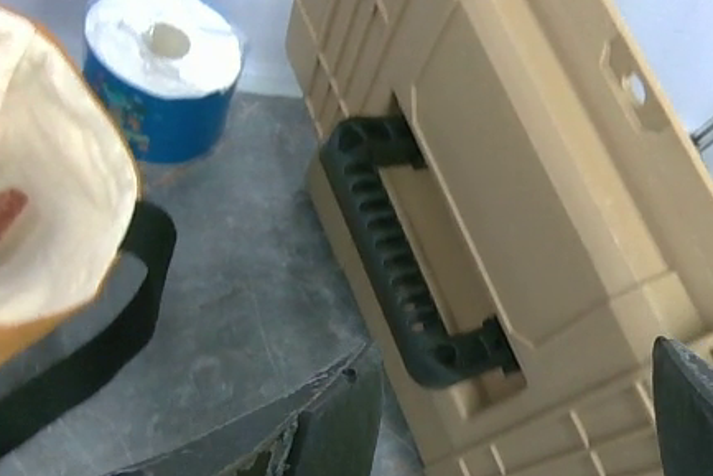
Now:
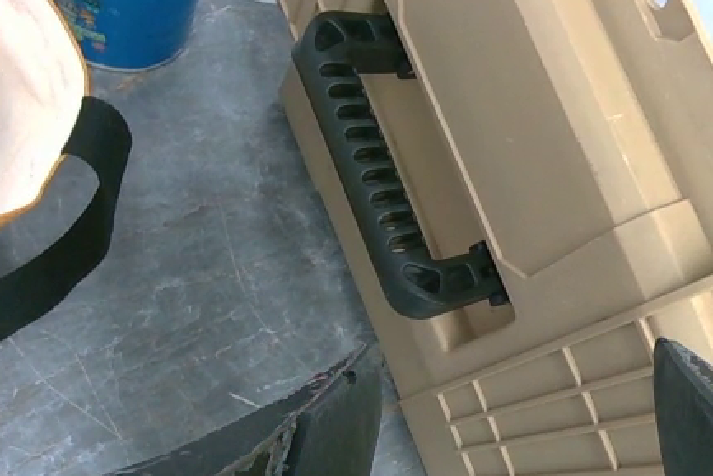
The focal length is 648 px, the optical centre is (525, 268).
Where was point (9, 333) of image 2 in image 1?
[58, 414]
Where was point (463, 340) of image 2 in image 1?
[480, 406]
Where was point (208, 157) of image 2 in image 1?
[240, 242]
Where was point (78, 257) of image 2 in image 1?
[125, 342]
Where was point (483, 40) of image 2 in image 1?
[486, 138]
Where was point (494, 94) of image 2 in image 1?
[498, 184]
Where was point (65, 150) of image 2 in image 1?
[120, 249]
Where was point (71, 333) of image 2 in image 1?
[115, 413]
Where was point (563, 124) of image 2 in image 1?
[560, 210]
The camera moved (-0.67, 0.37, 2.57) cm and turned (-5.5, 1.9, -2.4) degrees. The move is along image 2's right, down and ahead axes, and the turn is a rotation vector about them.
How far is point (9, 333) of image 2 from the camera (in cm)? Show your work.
In image 1: (58, 414)
Lens distortion: too large to triangulate
Estimated depth ≈ 40.2 cm
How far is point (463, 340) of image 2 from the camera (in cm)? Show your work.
In image 1: (480, 406)
Lens distortion: small
With the camera's turn undone = (480, 406) rotated by (5.5, -1.9, 2.4) degrees = (455, 340)
Shift in x = 455 - 463 = -8 px, too small to triangulate
Estimated depth ≈ 34.4 cm
